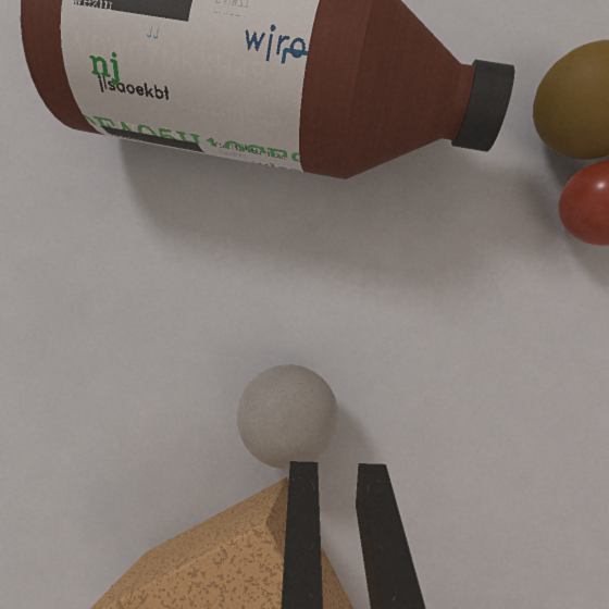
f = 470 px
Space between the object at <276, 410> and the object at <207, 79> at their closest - 3.0 inches
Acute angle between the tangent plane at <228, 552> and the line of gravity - 89°
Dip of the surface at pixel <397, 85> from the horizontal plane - 40°
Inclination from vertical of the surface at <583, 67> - 54°
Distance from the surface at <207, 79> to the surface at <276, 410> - 4.5 inches
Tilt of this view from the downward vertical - 7°
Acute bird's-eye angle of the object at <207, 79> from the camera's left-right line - 13°
